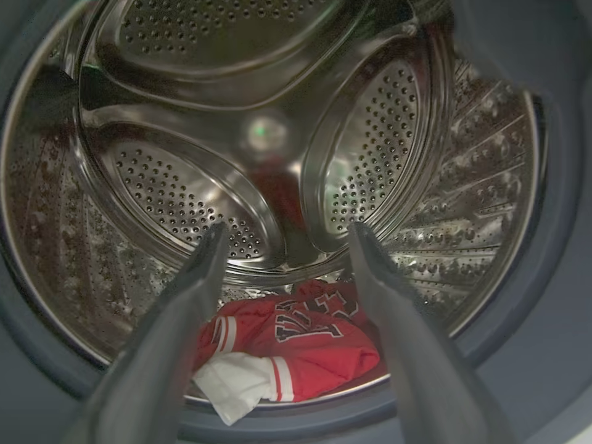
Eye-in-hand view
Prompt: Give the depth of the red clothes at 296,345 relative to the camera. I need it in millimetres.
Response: About 293 millimeters.

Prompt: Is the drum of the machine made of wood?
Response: No, the drum is made of shiny metal.

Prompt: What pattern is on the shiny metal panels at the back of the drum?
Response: Rows of small round holes

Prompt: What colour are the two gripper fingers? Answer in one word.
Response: Grey

